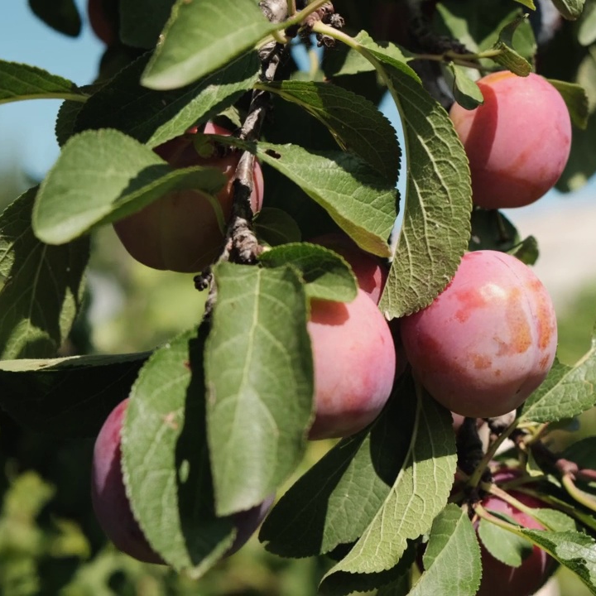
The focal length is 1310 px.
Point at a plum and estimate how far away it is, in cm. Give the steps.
Position in the image: (122, 509)
Opposite edges: (93, 471), (237, 550)
Apparent size = √((237 - 93)² + (550 - 471)²) = 164 px
Actual size ≈ 4.2 cm
Distance = focal length · actual size / apparent size = 1310 · 4.2 / 164 = 33.5 cm
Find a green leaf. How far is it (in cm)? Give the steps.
Position in the image: (424, 194)
Opposite edges: (410, 69), (430, 302)
Apparent size = √((430 - 410)² + (302 - 69)²) = 234 px
Actual size ≈ 6.4 cm
Distance = focal length · actual size / apparent size = 1310 · 6.4 / 234 = 35.8 cm
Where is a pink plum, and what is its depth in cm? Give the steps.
Position in the image: (484, 338)
Opposite edges: (448, 407), (520, 261)
Apparent size = √((520 - 448)² + (407 - 261)²) = 163 px
Actual size ≈ 4.5 cm
Distance = focal length · actual size / apparent size = 1310 · 4.5 / 163 = 36.2 cm
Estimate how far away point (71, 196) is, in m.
0.306
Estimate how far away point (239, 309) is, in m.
0.314
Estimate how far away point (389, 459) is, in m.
0.383
